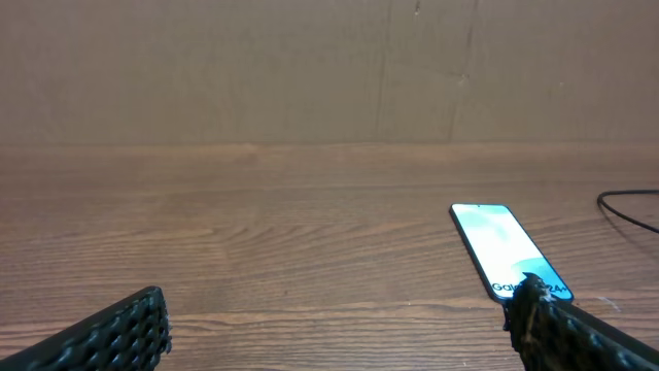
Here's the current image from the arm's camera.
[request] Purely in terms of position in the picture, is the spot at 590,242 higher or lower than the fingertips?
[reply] higher
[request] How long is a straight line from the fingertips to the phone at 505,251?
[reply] 12.9 inches
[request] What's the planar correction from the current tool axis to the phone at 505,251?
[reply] right by 7.4 inches; down by 5.9 inches
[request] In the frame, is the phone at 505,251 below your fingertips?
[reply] no
